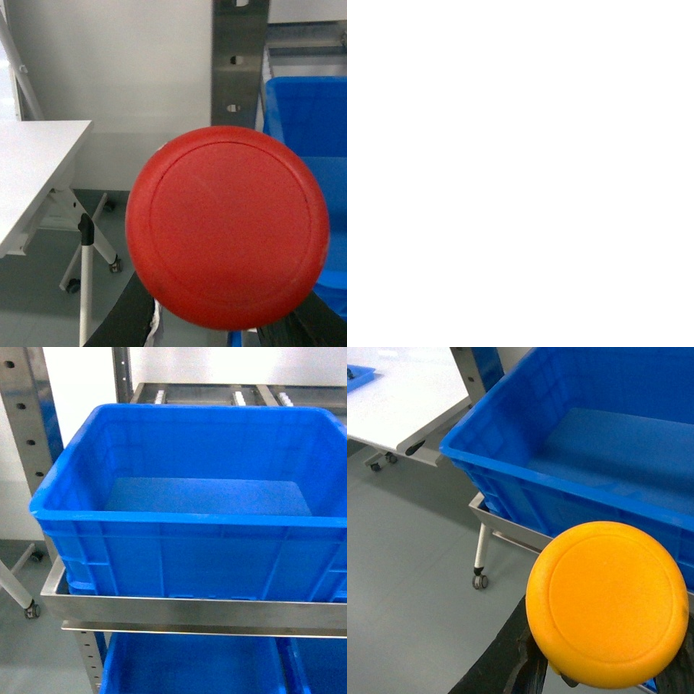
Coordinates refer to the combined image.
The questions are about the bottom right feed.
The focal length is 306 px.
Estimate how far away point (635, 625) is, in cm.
6.7
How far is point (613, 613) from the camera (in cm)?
6.8
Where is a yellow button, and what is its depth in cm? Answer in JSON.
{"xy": [607, 603], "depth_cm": 6.9}
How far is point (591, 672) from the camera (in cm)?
6.3
